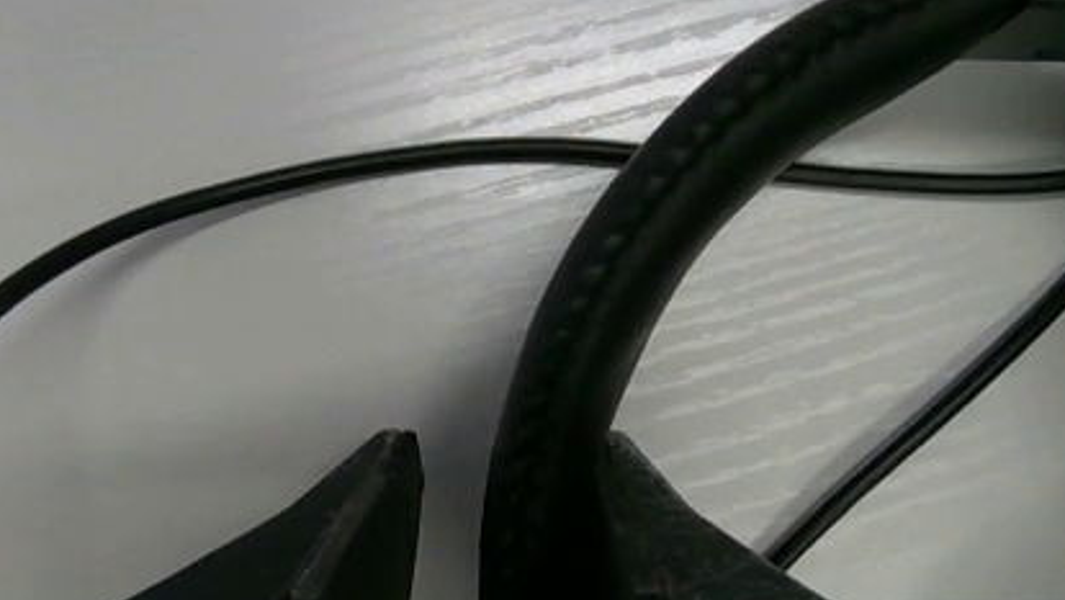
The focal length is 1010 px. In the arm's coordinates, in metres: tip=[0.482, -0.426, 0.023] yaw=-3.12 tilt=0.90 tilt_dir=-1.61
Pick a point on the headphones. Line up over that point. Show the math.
Headphones: pixel (734, 142)
Going straight down, the gripper lands at: (495, 446)
Offset right in the image: about 0.026 m
Offset up in the image: about 0.037 m
Image right, in the arm's axes = (cos(yaw), sin(yaw)) = (cos(-3.12), sin(-3.12)) = (-1.000, -0.022)
Image up, in the arm's axes = (-sin(yaw), cos(yaw)) = (0.022, -1.000)
Move = offset right * image right + offset up * image up = 0.026 * (-1.000, -0.022) + 0.037 * (0.022, -1.000) = (-0.025, -0.038) m
Goal = tip + move = (0.482, -0.426) + (-0.025, -0.038) = (0.457, -0.464) m
Length of the move = sqrt((-0.025)^2 + (-0.038)^2) = 0.045 m
Lined up before the move (within 0.02 m)? 0.045 >= 0.02, so no
